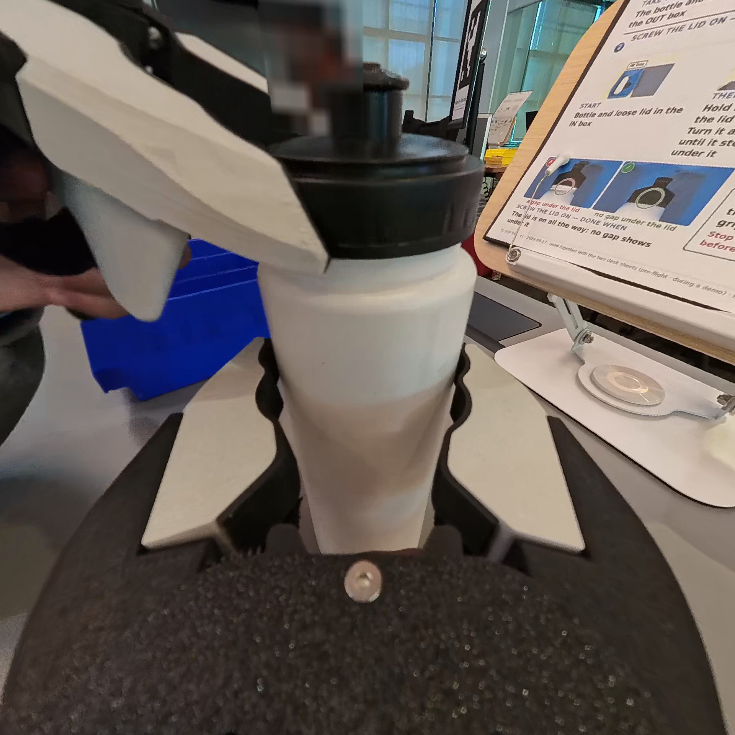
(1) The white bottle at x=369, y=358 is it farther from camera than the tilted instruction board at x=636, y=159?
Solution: no
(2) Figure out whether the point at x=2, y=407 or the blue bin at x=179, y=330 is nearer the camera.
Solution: That's the point at x=2, y=407.
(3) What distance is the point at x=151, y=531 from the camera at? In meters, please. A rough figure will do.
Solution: Roughly 0.06m.
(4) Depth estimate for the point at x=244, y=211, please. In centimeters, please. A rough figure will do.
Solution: Roughly 6cm from the viewpoint.
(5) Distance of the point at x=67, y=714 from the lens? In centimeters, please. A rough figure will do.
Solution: Somewhere near 4cm.
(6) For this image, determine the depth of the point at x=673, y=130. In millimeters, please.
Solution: It's 212mm away.
